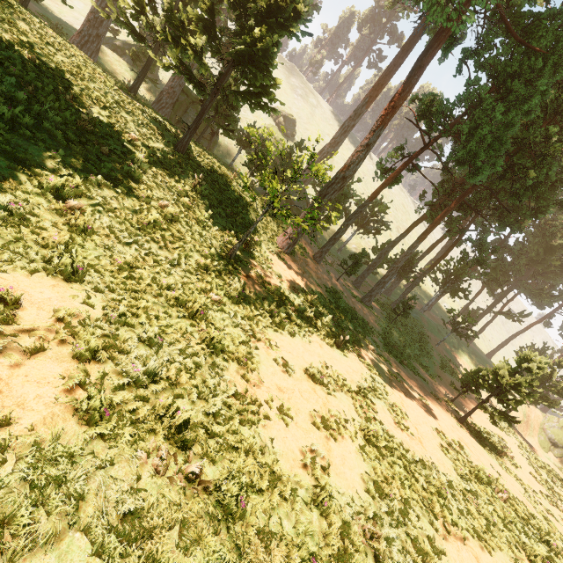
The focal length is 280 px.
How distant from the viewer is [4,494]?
8.66 feet

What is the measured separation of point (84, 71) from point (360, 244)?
138 feet

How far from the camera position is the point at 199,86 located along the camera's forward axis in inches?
564

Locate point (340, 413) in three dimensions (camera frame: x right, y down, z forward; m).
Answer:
(1.68, 3.74, 7.95)

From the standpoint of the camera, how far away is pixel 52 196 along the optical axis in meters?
7.03

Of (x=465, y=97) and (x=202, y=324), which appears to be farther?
(x=465, y=97)

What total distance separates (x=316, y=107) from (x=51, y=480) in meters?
85.4

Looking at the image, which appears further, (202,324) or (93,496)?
(202,324)

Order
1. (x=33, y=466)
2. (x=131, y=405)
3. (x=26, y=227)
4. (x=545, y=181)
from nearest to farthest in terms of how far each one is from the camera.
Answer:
(x=33, y=466) → (x=131, y=405) → (x=26, y=227) → (x=545, y=181)

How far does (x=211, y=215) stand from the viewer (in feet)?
43.4

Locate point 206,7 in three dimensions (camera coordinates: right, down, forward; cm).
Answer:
(-335, -1221, 1254)

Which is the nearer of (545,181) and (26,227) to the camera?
(26,227)

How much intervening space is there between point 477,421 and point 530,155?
21.6 m

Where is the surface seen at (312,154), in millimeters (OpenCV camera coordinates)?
(1135, -4618, 10227)

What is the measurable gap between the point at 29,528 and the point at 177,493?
1.53m

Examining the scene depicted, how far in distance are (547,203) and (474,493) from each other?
23026 millimetres

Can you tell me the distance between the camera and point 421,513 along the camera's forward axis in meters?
6.53

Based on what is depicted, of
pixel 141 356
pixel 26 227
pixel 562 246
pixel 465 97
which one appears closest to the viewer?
pixel 141 356

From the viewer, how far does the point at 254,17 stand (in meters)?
12.1

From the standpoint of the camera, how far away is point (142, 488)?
11.3ft

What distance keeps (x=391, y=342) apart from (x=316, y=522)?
72.9 feet

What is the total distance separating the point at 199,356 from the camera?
244 inches

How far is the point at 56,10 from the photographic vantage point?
108 feet
